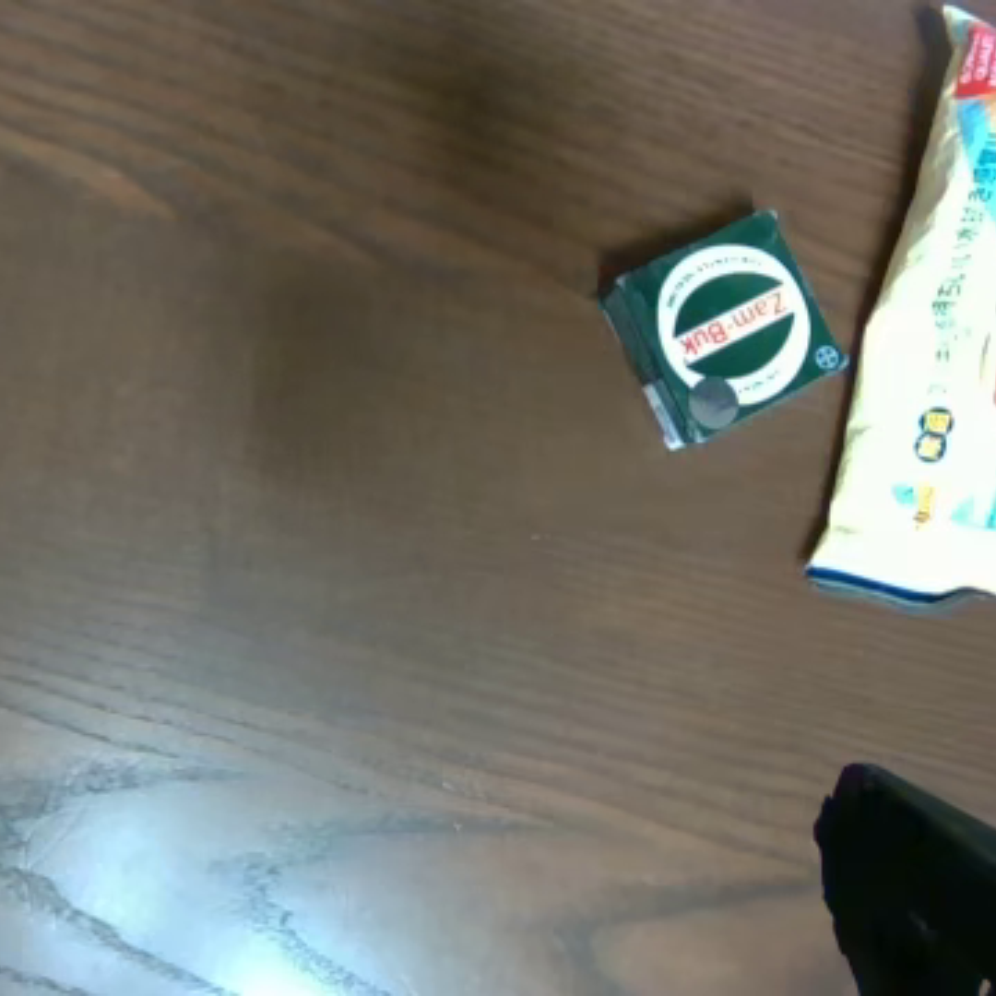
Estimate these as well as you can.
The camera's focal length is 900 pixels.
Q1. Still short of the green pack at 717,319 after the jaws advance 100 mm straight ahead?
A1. Yes.

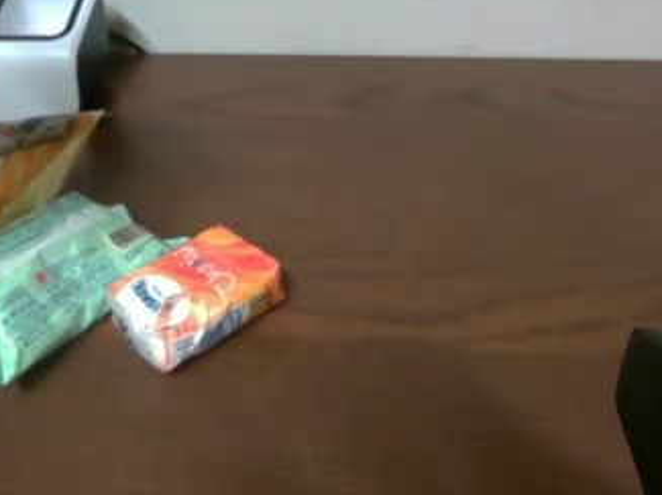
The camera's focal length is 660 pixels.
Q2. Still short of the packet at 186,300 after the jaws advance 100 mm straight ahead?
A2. Yes.

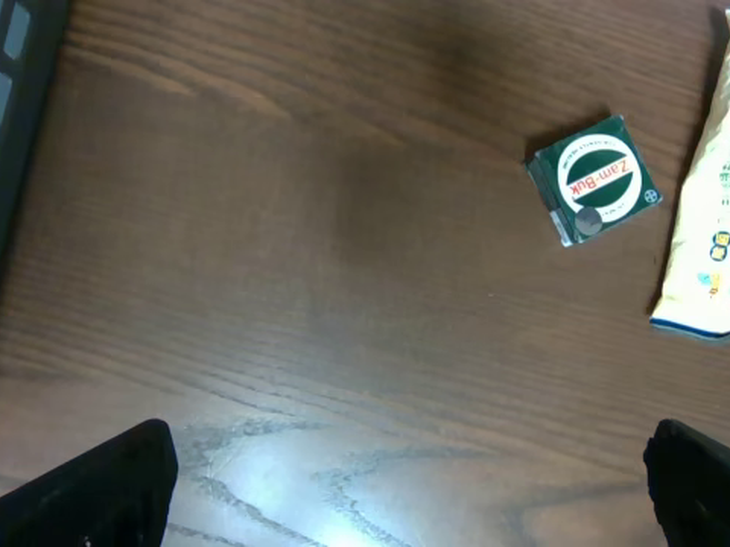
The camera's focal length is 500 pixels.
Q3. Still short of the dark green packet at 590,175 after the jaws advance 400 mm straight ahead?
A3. No.

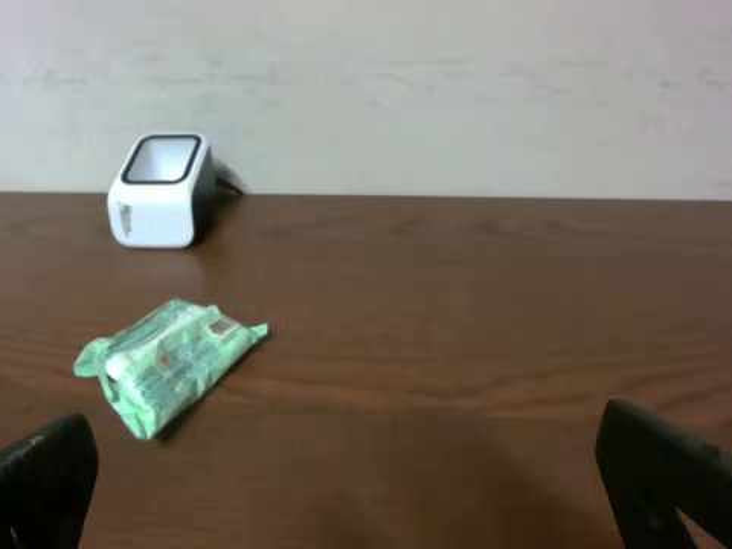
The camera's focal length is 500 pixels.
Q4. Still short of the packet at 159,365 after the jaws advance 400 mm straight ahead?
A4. No.

